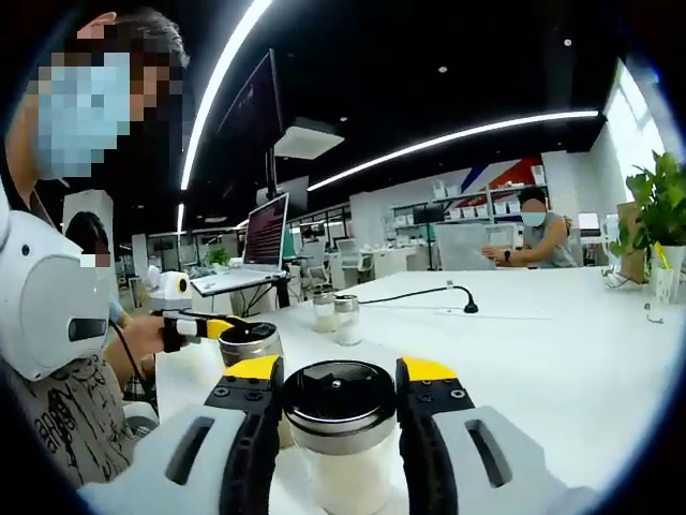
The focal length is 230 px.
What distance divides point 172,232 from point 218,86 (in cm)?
397.3

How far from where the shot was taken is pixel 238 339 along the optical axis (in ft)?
0.54

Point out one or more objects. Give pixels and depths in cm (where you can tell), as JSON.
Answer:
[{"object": "seasoning bottle", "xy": [341, 429], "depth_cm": 6.3}, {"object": "white table", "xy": [557, 353]}]

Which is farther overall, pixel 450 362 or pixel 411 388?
pixel 450 362

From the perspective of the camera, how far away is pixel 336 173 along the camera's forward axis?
4.55 metres

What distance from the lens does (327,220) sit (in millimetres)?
5819

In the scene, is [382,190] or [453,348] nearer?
[453,348]

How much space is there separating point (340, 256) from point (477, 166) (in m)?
3.78

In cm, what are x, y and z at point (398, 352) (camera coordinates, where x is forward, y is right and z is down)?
(35.5, 9.9, 16.5)

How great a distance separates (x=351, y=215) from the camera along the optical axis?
19.389 feet

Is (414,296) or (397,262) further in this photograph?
(397,262)

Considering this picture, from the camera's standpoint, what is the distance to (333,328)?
0.49 m

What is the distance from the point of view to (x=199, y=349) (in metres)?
0.41

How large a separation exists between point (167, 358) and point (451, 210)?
17.899 feet

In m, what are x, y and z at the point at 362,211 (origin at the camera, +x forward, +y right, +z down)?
(5.796, 0.578, -1.161)

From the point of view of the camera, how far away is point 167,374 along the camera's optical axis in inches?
10.90

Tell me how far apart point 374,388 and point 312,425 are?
0.099 ft

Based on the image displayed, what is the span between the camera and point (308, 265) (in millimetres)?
2946
